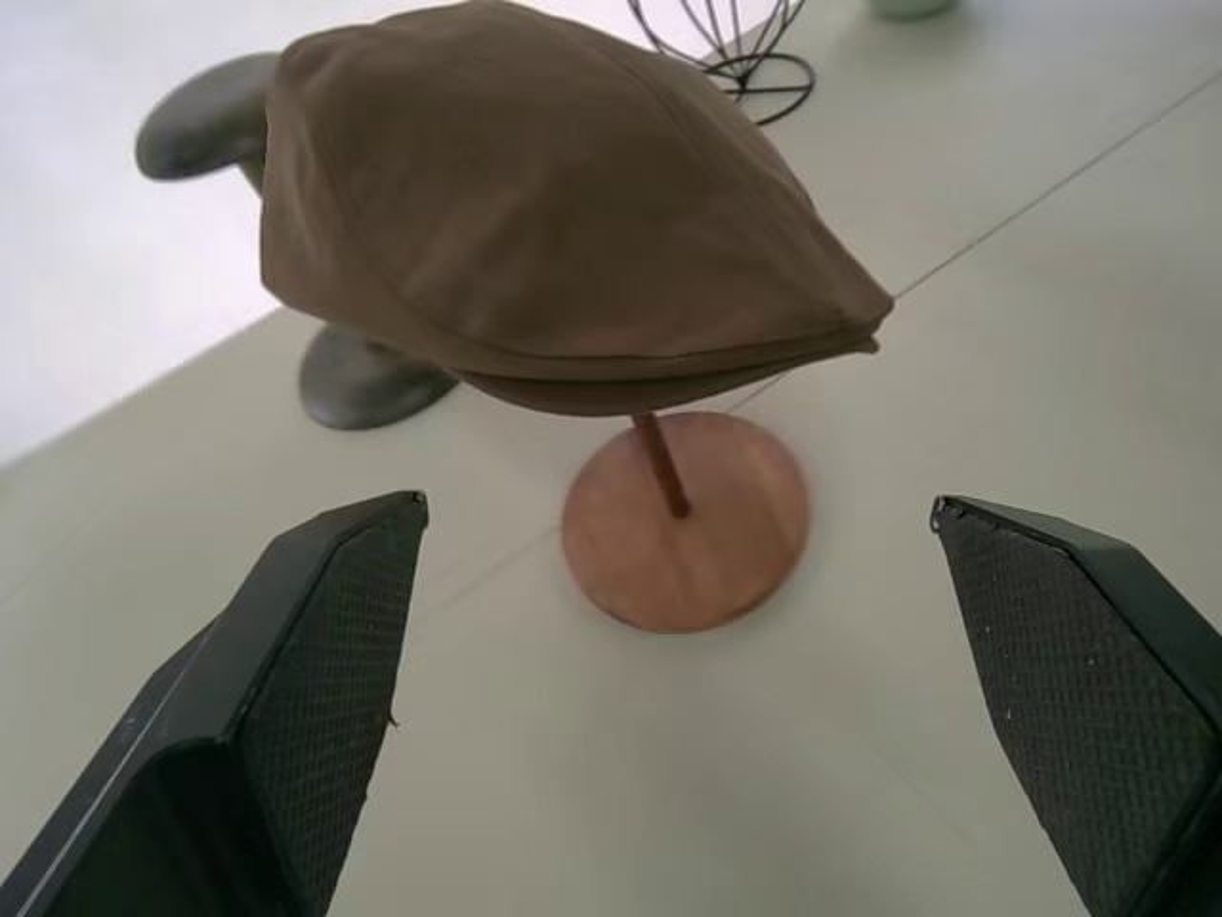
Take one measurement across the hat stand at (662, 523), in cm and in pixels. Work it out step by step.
True size ≈ 13.6 cm
Edge pixels: (562, 523), (808, 523)
Size in pixels = 808 - 562 = 246 px
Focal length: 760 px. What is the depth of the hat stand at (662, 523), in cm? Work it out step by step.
Distance = focal length * true size / size in pixels = 760 * 13.6 / 246 = 42.0 cm
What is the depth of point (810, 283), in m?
0.203
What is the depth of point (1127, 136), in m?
0.519
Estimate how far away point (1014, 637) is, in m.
0.086
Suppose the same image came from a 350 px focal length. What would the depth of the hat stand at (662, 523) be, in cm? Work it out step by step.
Distance = focal length * true size / size in pixels = 350 * 13.6 / 246 = 19.3 cm
